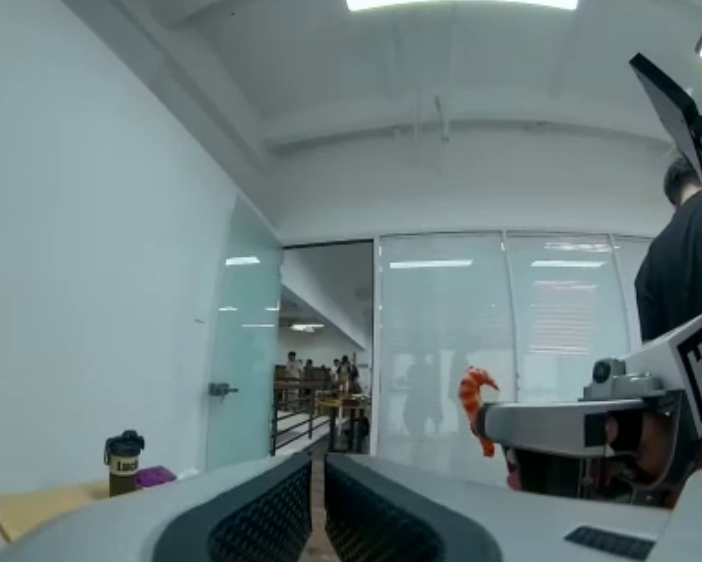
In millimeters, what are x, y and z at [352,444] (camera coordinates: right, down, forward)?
(70, 2411, 3642)

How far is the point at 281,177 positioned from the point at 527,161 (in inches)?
100.48

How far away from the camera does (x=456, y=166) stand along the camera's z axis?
2.62m

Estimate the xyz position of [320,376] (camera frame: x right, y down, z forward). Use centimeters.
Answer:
(-41.1, 130.4, 356.7)

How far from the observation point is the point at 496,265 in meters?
2.26

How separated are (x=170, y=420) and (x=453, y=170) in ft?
10.00

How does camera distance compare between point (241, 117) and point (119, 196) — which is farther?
point (241, 117)

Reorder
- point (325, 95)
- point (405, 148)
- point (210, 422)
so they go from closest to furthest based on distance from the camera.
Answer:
point (210, 422), point (325, 95), point (405, 148)

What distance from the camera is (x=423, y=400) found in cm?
202.6

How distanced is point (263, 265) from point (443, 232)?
5.226ft

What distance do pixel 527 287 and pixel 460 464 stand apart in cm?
153.8

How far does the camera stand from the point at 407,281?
2350 mm

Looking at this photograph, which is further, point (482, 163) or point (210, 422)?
point (482, 163)

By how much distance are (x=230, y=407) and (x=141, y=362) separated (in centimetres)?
74.7

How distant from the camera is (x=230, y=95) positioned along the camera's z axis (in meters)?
2.05

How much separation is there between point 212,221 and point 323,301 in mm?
2013

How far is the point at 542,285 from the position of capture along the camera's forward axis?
213.7 cm

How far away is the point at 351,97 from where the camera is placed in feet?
7.84

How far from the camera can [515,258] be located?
224.7 cm

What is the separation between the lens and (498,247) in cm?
230.5

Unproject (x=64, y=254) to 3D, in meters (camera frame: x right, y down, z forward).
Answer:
(-1.081, -0.144, 0.737)

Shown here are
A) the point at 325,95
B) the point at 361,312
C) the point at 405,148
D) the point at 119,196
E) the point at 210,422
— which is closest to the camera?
the point at 119,196

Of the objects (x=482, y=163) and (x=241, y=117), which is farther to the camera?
(x=482, y=163)
